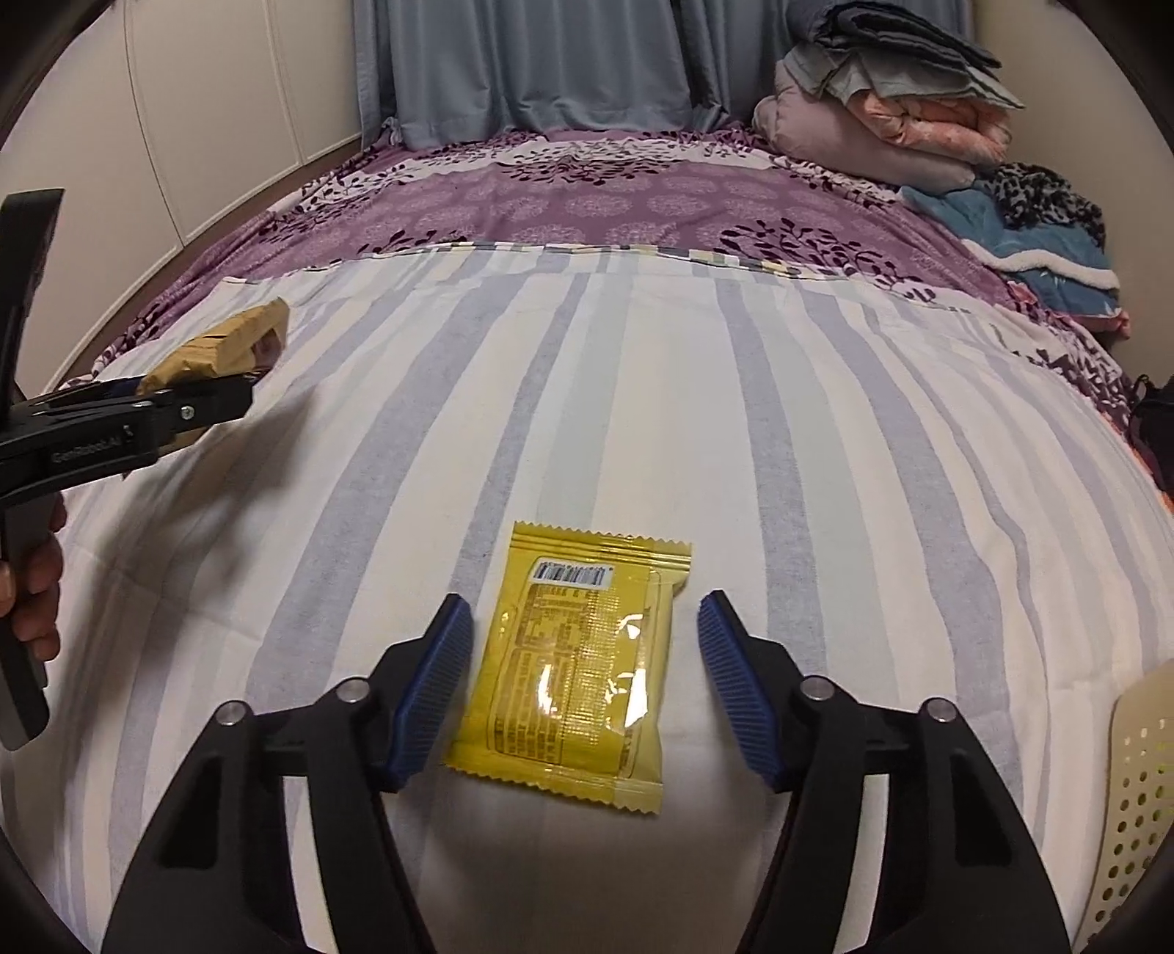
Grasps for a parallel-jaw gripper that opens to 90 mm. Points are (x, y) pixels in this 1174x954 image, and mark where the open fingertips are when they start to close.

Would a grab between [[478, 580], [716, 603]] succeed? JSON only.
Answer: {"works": true}

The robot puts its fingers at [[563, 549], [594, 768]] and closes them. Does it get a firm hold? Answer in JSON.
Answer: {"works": false, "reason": "too_narrow"}

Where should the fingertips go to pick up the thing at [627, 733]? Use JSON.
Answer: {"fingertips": [[456, 636], [706, 679]]}

